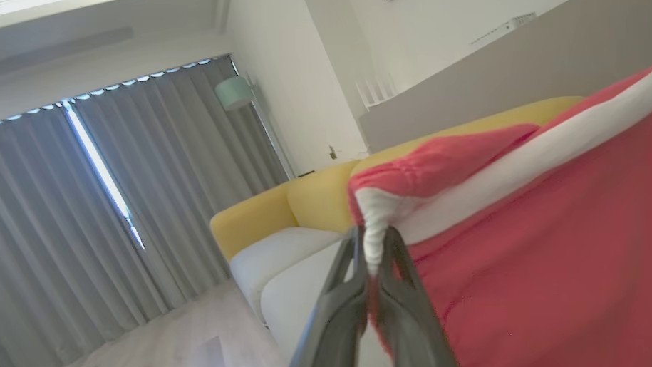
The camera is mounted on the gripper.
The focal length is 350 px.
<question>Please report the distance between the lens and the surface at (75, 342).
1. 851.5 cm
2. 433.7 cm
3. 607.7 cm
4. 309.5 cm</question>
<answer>4</answer>
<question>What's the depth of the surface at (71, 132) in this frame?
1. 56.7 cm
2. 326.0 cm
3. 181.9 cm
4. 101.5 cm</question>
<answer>2</answer>
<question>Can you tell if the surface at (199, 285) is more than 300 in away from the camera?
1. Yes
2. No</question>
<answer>2</answer>
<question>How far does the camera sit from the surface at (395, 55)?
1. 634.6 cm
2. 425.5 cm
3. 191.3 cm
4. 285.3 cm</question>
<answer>3</answer>
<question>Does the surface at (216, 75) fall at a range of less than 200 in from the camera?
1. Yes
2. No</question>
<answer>1</answer>
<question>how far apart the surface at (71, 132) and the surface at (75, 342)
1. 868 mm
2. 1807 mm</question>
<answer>2</answer>
